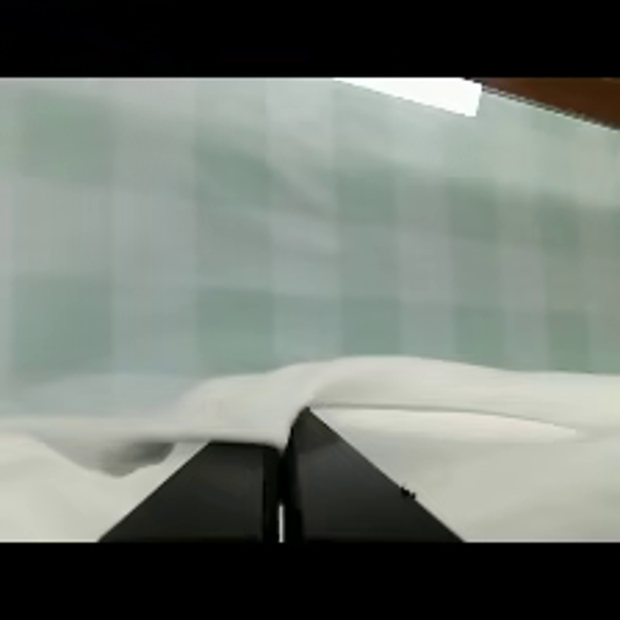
Which of these is closer to the viewer: pixel <59, 413> or pixel <355, 292>? pixel <59, 413>
Which of these is closer to the viewer: pixel <236, 175> or pixel <447, 123>? pixel <236, 175>
Which of these is closer to the viewer: pixel <220, 244> or pixel <577, 128>? pixel <220, 244>
